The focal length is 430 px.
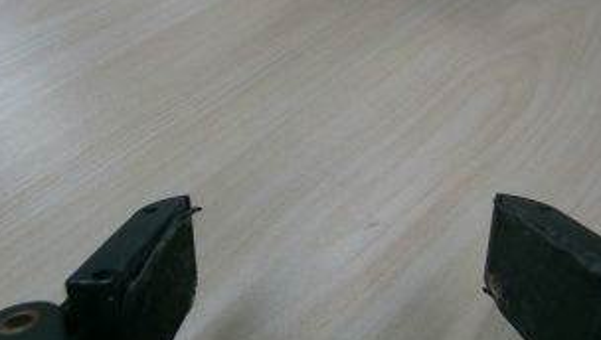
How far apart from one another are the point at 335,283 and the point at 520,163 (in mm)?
79

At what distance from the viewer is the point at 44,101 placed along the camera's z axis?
0.172m

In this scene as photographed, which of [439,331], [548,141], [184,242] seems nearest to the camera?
[184,242]

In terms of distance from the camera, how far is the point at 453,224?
0.133 m

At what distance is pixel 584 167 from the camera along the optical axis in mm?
144

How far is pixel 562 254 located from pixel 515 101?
0.108 metres

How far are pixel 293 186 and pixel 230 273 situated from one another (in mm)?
36

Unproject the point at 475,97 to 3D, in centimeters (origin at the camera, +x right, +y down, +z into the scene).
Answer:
(6.8, -2.8, 16.5)

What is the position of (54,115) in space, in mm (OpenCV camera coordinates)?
(-94, -21, 166)

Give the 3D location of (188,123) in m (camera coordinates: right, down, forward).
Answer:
(-0.042, -0.017, 0.162)

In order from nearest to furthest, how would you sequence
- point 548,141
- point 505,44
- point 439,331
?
point 439,331 → point 548,141 → point 505,44

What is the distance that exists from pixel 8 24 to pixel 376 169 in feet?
0.604

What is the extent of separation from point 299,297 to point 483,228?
6.1cm

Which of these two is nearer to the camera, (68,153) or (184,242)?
(184,242)

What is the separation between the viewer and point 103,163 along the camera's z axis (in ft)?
0.498

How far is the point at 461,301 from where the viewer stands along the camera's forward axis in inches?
4.63

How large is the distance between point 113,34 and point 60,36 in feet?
0.078

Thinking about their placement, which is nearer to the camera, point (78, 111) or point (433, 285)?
point (433, 285)

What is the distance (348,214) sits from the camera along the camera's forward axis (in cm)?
13.6

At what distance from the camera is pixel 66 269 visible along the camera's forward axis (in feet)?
0.417

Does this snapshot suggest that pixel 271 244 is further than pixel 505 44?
No

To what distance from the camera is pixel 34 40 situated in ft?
0.643

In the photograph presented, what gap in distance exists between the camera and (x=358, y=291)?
12.0 cm
